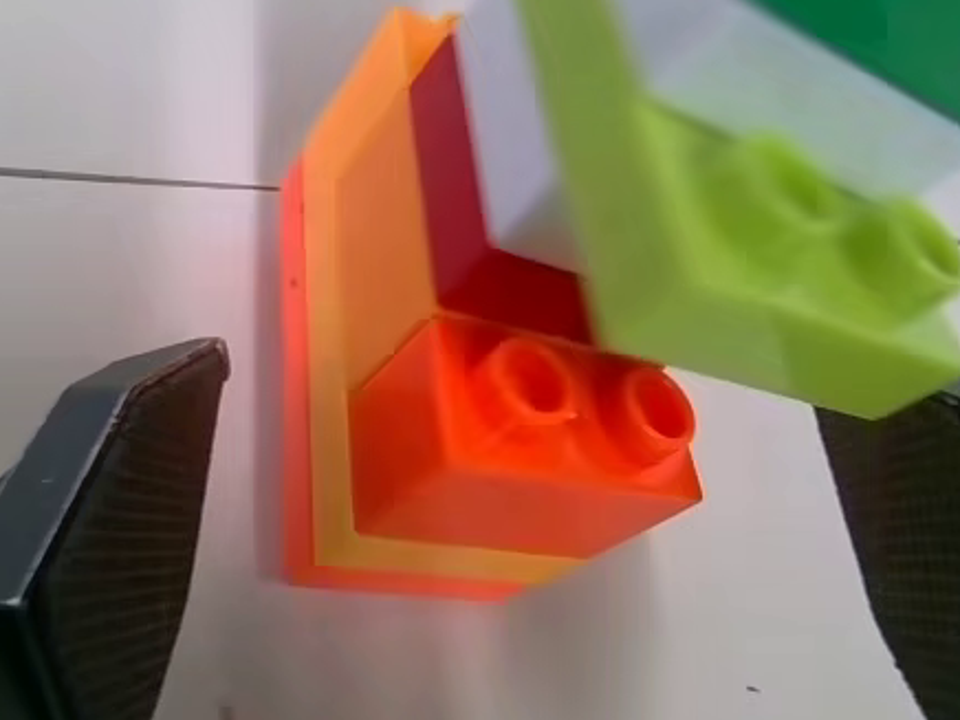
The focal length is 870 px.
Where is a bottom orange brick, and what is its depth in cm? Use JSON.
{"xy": [498, 439], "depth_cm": 8.8}
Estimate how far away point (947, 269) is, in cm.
7.1
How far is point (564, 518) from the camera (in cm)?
10.3
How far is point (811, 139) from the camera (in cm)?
7.0
